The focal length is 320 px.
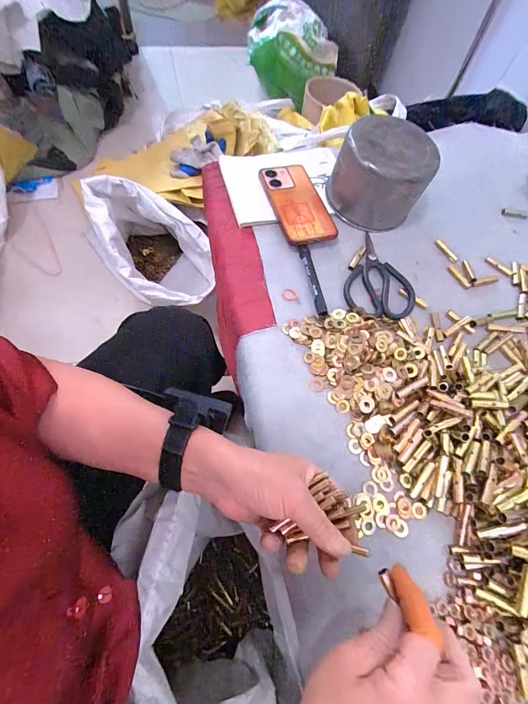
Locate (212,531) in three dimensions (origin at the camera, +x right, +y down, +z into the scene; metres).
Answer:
(-0.075, 0.263, 0.472)

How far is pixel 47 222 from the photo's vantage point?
853mm

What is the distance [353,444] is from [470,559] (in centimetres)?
15.3

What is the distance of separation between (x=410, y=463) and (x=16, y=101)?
1263mm

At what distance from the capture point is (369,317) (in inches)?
16.32

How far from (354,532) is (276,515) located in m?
0.076

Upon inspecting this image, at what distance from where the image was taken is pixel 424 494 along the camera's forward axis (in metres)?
0.346

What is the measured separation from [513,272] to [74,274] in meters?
0.963

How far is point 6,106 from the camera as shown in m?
0.881

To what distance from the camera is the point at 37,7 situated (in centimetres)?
68.8

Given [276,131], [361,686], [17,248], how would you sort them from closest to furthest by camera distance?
[361,686] → [17,248] → [276,131]

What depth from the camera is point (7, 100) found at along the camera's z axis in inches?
34.27

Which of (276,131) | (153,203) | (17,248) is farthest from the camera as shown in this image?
(276,131)

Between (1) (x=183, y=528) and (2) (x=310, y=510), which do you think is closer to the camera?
(2) (x=310, y=510)

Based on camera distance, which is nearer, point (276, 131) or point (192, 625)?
point (192, 625)

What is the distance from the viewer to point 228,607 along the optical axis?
51.5 centimetres

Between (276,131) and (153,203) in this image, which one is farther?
(276,131)

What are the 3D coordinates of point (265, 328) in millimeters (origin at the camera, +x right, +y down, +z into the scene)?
(2, -29, 411)

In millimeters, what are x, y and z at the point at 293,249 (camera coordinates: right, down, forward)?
(41, -145, 455)

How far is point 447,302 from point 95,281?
831mm

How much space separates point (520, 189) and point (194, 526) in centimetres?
70.5

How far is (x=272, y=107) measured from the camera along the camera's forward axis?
3.392 ft

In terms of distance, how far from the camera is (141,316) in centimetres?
37.3
